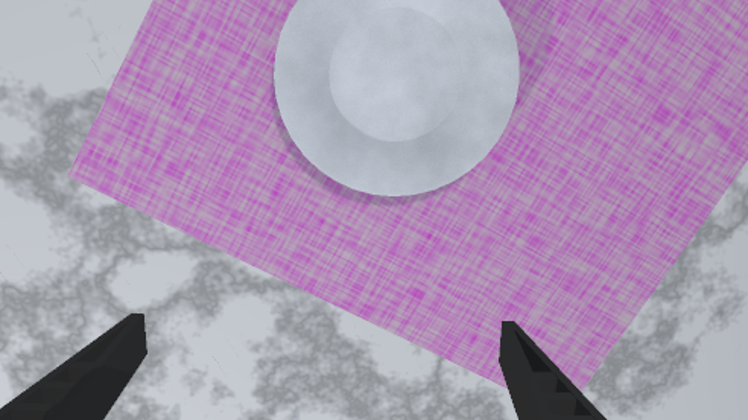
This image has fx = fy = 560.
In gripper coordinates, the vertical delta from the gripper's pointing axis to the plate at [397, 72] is 2.8 cm up.
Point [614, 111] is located 33.5 cm from the end effector's fingertips.
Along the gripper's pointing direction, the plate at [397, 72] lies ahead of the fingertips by 26.8 cm.
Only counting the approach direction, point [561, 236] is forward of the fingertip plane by 28.3 cm.
